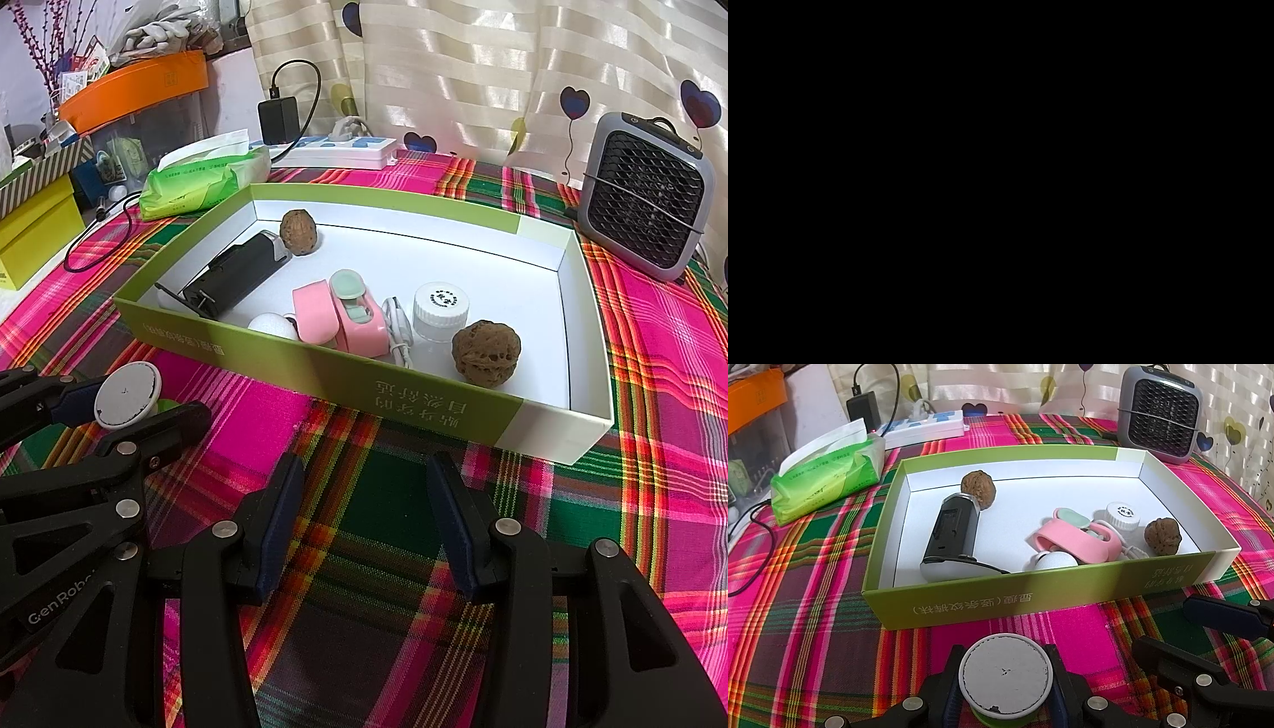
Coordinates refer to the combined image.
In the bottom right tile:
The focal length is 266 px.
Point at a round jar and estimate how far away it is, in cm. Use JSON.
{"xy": [1006, 678], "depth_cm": 9.1}
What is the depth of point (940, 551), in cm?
14.9
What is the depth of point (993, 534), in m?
0.187
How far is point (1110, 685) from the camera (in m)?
0.118
